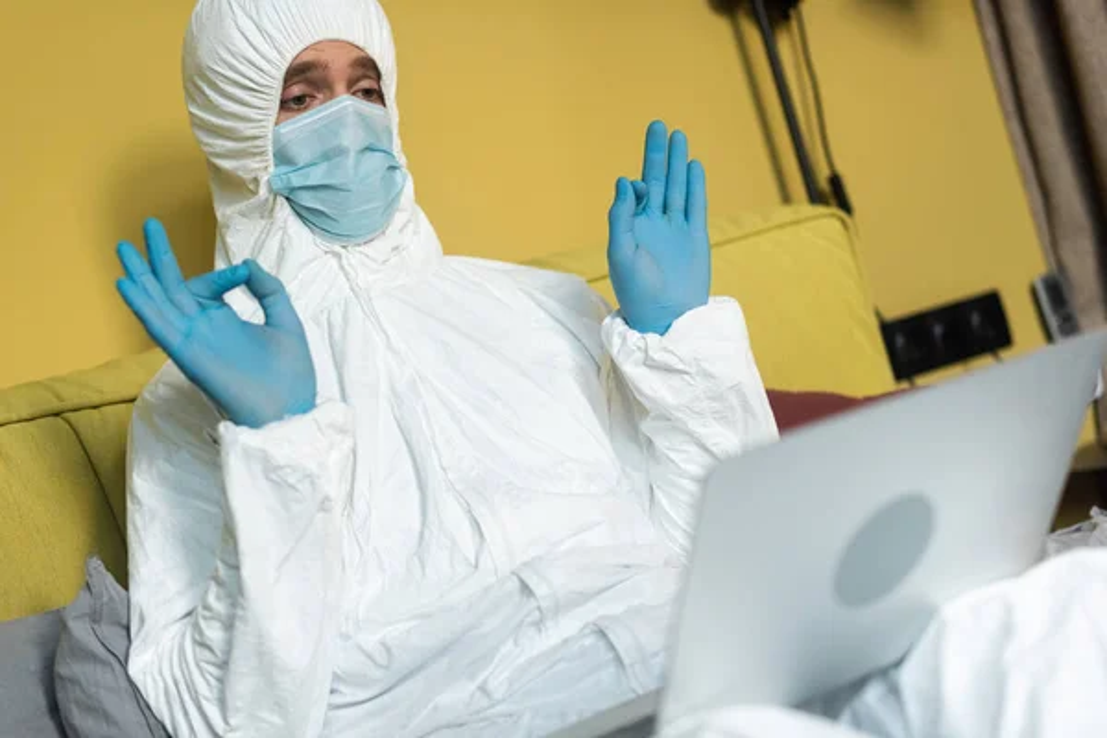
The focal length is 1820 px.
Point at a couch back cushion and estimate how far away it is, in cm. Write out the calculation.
Position in the image: (786, 296)
Endpoints: (543, 259), (882, 340)
Size in the image = √((882 - 543)² + (340 - 259)²) = 349 px
Physical size ≈ 39.3 cm
Distance from the camera = focal length · physical size / size in the image = 1820 · 39.3 / 349 = 204.9 cm
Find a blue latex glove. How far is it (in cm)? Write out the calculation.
Position in the image: (659, 237)
Endpoints: (654, 333), (663, 124)
Size in the image = √((663 - 654)² + (333 - 124)²) = 209 px
Physical size ≈ 18.4 cm
Distance from the camera = focal length · physical size / size in the image = 1820 · 18.4 / 209 = 160.2 cm
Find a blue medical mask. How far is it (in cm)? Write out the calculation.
Position in the image: (340, 170)
Endpoints: (318, 107), (364, 240)
Size in the image = √((364 - 318)² + (240 - 107)²) = 141 px
Physical size ≈ 12.8 cm
Distance from the camera = focal length · physical size / size in the image = 1820 · 12.8 / 141 = 165.2 cm
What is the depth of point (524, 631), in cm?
149.5
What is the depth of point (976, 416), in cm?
113.7
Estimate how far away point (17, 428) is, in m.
1.639
